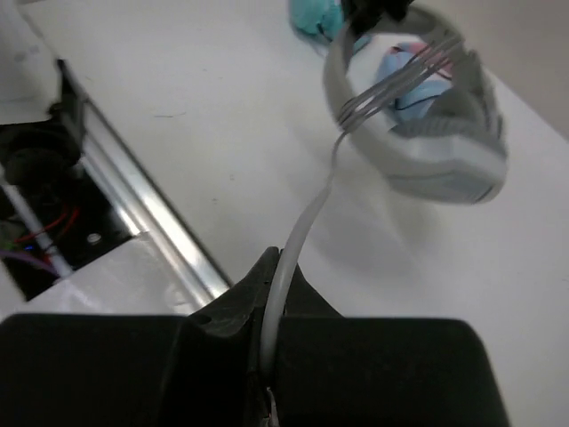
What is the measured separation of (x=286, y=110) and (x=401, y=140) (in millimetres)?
273

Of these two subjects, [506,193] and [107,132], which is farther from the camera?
[506,193]

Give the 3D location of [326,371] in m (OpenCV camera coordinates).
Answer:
(0.003, 0.014, 0.030)

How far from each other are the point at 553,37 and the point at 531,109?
13.4 centimetres

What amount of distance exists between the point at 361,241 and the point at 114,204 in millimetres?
307

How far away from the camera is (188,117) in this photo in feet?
1.569

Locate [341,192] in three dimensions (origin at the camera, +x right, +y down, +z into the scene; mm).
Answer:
(69, -26, 490)

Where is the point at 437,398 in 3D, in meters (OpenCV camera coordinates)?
(0.012, 0.016, 0.029)

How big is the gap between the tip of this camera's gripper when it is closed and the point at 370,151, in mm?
186

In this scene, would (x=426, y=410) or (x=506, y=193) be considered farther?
(x=506, y=193)

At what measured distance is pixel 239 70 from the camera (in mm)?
541

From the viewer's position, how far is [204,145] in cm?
46.6

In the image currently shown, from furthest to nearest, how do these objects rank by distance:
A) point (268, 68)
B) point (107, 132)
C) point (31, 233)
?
point (268, 68) → point (107, 132) → point (31, 233)

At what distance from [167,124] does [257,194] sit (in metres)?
0.153

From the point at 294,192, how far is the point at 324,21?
0.314 metres

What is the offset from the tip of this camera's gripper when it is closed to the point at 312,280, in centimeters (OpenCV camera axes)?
(3.0, 6.5, 27.3)

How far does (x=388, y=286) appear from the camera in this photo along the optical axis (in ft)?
1.456

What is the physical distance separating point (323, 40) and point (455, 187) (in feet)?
1.418

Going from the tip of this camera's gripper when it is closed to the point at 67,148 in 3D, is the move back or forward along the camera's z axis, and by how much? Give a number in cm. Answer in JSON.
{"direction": "forward", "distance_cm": 14.5}

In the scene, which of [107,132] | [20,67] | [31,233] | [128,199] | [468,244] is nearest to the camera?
[20,67]

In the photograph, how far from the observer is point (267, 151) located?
0.488 meters

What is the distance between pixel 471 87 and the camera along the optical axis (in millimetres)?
345

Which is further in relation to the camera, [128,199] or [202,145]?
[202,145]

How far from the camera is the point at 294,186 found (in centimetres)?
47.4

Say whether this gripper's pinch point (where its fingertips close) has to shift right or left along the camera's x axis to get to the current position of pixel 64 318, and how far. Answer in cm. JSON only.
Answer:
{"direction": "left", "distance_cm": 1.6}

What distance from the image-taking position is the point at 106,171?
41.7 cm

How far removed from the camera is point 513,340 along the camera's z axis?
45.6 centimetres
